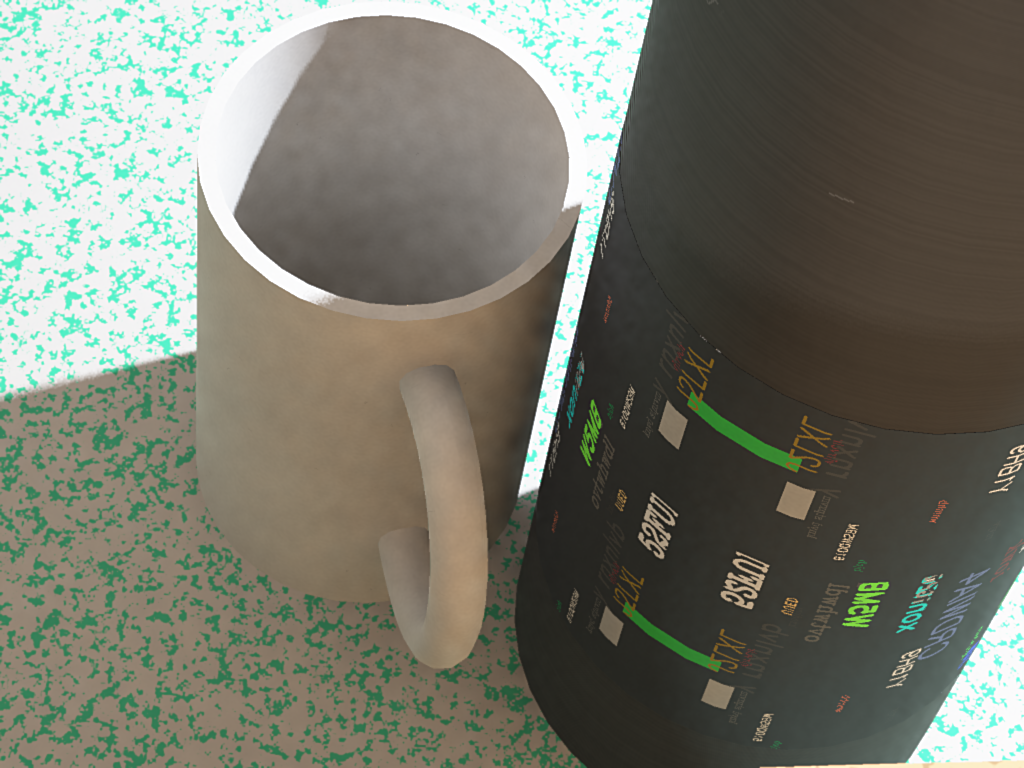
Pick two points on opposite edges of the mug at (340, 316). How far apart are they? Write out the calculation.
Actual size ≈ 6.5 cm
Opposite edges: (197, 285), (547, 362)
Size in pixels = √((547 - 197)² + (362 - 285)²) = 358 px
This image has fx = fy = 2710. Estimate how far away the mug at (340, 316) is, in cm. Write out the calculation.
Distance from the camera = focal length · actual size / size in pixels = 2710 · 6.5 / 358 = 49.2 cm
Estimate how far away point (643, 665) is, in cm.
47.9
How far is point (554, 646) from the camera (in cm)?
50.9
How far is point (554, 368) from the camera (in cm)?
57.2
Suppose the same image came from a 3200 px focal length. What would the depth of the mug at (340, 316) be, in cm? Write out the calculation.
Distance from the camera = focal length · actual size / size in pixels = 3200 · 6.5 / 358 = 58.1 cm
